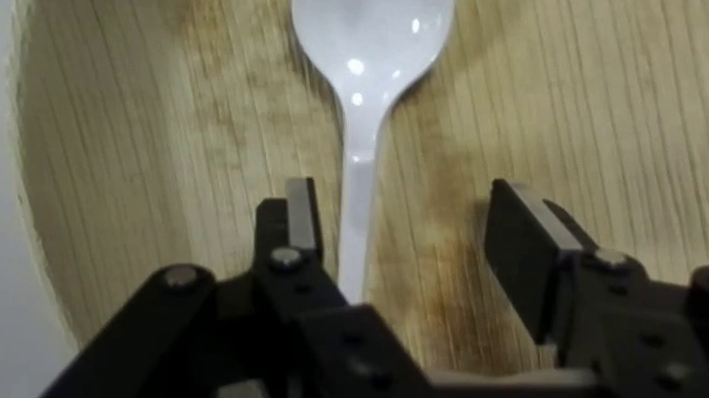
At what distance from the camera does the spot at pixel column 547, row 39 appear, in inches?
The spot at pixel column 547, row 39 sits about 6.6 in away.
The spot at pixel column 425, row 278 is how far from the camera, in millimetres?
I'd say 195 mm.
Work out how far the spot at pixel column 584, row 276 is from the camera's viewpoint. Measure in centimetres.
Maybe 12.5 cm.
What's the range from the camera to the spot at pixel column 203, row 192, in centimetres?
Maybe 19.5 cm.
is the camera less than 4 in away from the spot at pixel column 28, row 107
Nope
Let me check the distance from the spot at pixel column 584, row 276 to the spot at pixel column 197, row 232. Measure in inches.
Best guess: 4.5 in.
